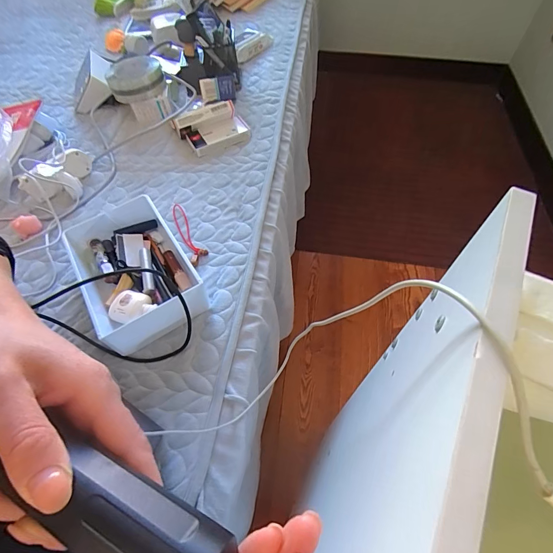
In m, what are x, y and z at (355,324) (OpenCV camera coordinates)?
(0.230, 0.140, 1.016)

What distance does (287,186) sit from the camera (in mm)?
699

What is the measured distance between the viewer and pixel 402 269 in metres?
1.10

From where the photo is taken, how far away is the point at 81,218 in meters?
0.65

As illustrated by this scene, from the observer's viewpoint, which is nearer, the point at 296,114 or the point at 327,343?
the point at 296,114

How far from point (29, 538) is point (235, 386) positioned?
1.018 feet

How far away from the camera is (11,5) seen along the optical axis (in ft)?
3.74

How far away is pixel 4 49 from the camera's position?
98.5cm

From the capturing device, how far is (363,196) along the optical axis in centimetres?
128.9

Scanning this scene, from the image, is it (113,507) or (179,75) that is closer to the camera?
(113,507)

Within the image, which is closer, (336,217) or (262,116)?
(262,116)

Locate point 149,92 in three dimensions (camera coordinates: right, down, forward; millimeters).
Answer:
(-279, -404, 766)

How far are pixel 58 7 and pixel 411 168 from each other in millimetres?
1303

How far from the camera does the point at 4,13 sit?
1.11 meters

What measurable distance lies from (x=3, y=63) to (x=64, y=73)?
0.17m

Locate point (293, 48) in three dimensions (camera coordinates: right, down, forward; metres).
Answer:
(0.047, -0.617, 0.943)

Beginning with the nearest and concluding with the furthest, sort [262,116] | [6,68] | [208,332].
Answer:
[208,332] → [262,116] → [6,68]

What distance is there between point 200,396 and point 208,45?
2.458ft

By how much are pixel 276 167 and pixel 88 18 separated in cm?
91.9

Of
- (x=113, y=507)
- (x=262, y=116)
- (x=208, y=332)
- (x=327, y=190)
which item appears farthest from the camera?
(x=327, y=190)

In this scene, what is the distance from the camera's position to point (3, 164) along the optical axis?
25.24 inches

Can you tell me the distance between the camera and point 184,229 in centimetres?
61.2

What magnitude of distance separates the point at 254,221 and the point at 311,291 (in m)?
0.51
